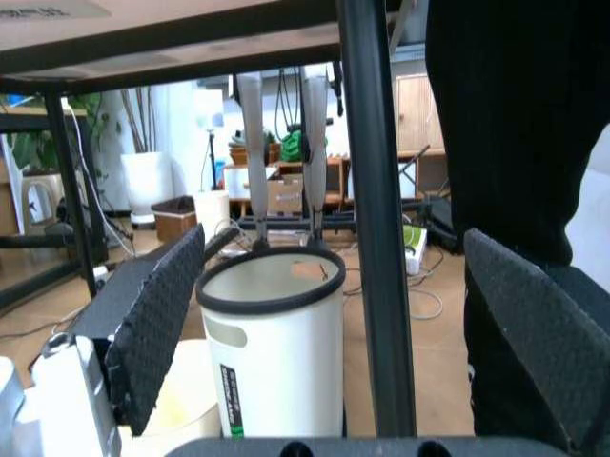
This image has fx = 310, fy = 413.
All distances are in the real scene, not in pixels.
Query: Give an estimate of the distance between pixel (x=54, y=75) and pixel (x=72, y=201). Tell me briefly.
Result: About 0.43 m, straight-line.
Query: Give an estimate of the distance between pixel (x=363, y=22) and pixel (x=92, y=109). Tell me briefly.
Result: About 3.17 m, straight-line.
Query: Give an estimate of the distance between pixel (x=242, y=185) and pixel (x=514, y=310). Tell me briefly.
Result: About 2.45 m, straight-line.
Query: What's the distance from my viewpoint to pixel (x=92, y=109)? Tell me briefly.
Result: It's 2.71 m away.
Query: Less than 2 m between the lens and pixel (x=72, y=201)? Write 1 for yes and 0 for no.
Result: 1
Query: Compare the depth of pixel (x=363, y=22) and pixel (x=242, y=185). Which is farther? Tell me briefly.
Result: Pixel (x=242, y=185) is farther.
